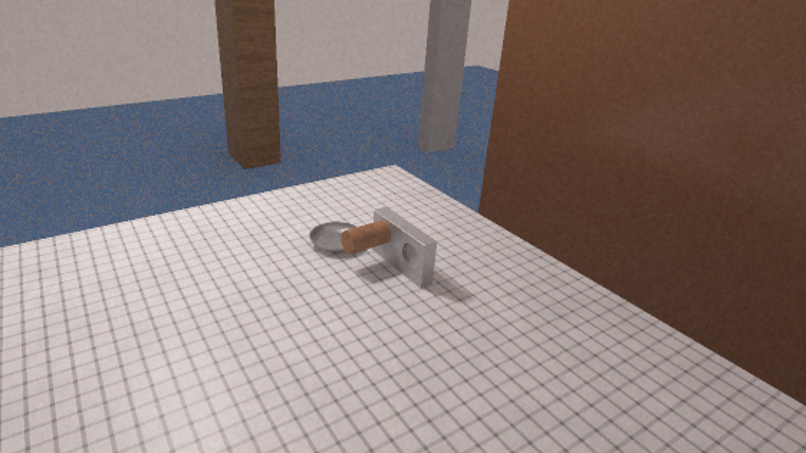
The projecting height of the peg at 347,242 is 6 cm.
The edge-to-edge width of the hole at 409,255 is 3 cm.
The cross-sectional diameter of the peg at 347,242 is 3 cm.
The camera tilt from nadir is 61 deg.
